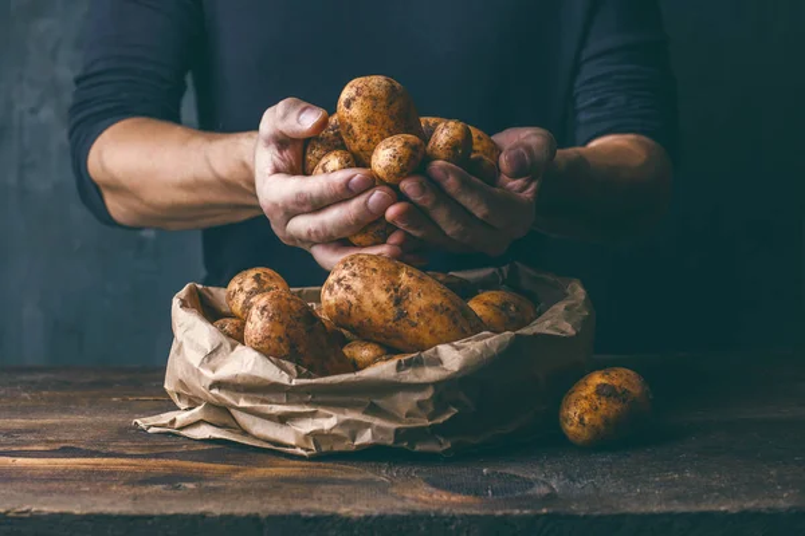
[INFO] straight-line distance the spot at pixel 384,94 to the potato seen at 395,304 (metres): 0.181
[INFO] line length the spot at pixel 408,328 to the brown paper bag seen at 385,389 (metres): 0.085
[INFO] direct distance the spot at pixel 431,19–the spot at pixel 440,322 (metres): 0.506
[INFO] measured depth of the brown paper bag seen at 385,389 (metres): 1.017
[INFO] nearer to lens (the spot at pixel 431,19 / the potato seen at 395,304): potato seen at 395,304
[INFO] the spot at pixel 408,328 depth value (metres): 1.090
